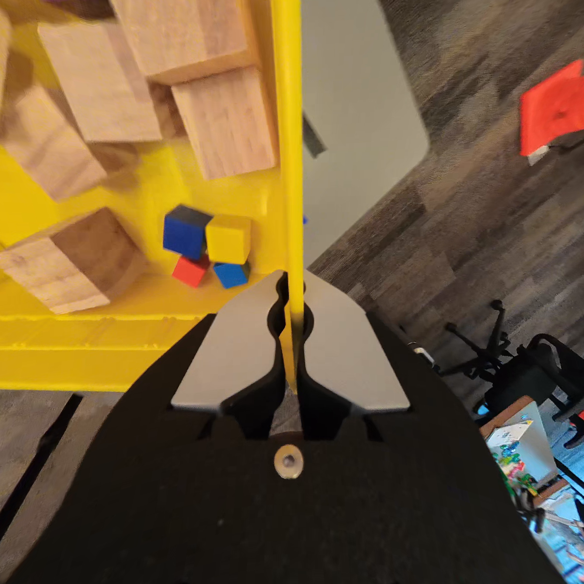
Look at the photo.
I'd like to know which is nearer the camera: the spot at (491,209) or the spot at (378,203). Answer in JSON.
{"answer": "spot at (378,203)"}
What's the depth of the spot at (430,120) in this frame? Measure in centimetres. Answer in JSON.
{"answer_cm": 108.9}
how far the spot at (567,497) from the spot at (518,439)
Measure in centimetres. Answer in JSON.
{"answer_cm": 124.9}
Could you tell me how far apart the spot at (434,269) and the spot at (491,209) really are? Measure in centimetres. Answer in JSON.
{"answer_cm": 44.6}
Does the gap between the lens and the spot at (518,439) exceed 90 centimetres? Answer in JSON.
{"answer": true}
